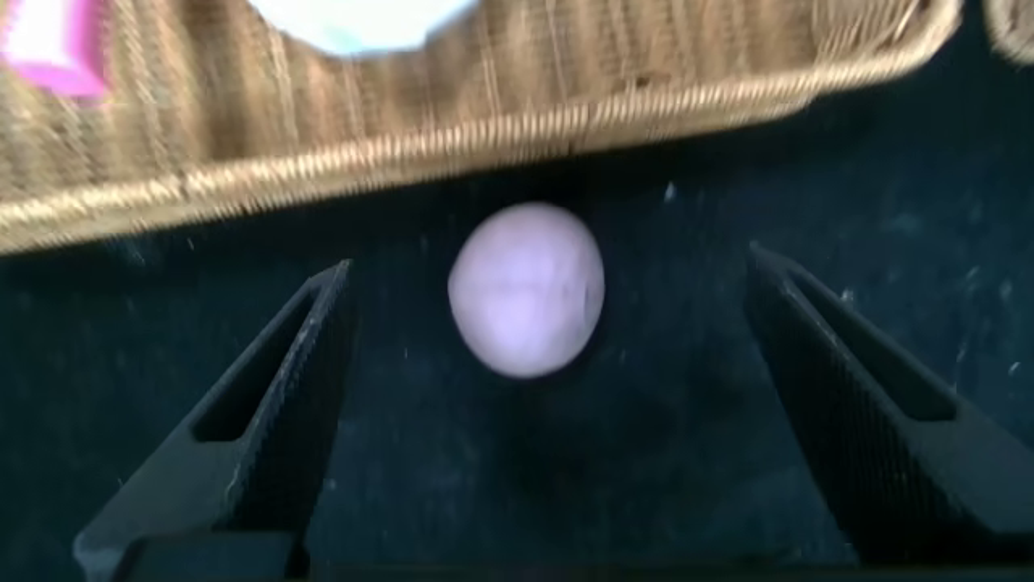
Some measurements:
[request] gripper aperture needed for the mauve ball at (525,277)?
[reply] 0.061 m.
